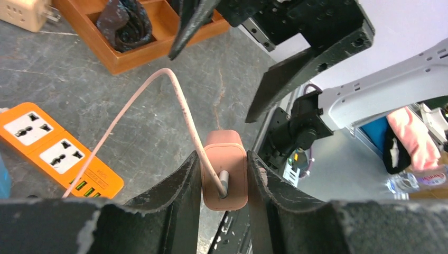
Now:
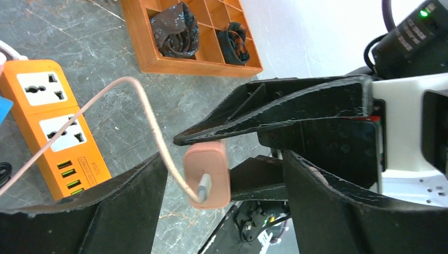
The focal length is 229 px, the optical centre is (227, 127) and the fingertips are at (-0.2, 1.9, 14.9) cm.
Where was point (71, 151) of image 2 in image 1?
[75, 168]
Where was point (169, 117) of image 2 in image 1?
[156, 104]
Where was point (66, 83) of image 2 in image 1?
[46, 116]
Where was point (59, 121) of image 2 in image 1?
[55, 149]
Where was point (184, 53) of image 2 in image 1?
[140, 40]
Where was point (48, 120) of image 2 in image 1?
[46, 152]
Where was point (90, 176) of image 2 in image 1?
[100, 181]
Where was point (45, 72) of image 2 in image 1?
[25, 114]
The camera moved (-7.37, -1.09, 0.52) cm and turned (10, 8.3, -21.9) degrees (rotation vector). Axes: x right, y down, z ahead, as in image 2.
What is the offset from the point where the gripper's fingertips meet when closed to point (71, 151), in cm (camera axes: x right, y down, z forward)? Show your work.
In image 1: (75, 168)
Lens distortion: small
With the camera's turn undone = (75, 168) rotated by (-10, -8.3, 21.9) degrees = (4, 141)
Shift in x = 4 - 71 = -67 px
Pixels from centre = 4 - 227 = -223 px
Depth = (focal length * move right - pixels from centre * move ahead) / shift = (229 * (-7.37) - (-223) * 0.52) / (-67) = (-1687.73 - (-115.96)) / (-67) = -1571.77 / (-67) = 23.5 cm
Right of the camera: about -16.2 cm
Down from the camera: about 2.4 cm
Offset = (right, down, depth) - fingertips = (-16.2, 2.4, 23.5) - (-0.2, 1.9, 14.9) = (-16.0, 0.5, 8.6) cm
Between the fingers? no
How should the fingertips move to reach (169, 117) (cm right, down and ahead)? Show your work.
In image 1: (156, 104)
Lens distortion: small
With the camera's turn undone = (156, 104) rotated by (-10, -8.3, 21.9) degrees = (127, 111)
Shift in x = 127 - 169 = -42 px
Pixels from centre = 127 - 227 = -100 px
Depth = (focal length * move right - pixels from centre * move ahead) / shift = (229 * (-7.37) - (-100) * 0.52) / (-42) = (-1687.73 - (-52)) / (-42) = -1635.73 / (-42) = 38.9 cm
Right of the camera = (x - centre x) * depth / focal length = (169 - 227) * 38.9 / 229 = -9.9 cm
Down from the camera = (y - centre y) * depth / focal length = (117 - 127) * 38.9 / 229 = -1.7 cm
Offset = (right, down, depth) - fingertips = (-9.9, -1.7, 38.9) - (-0.2, 1.9, 14.9) = (-9.7, -3.6, 24.0) cm
Between the fingers? no
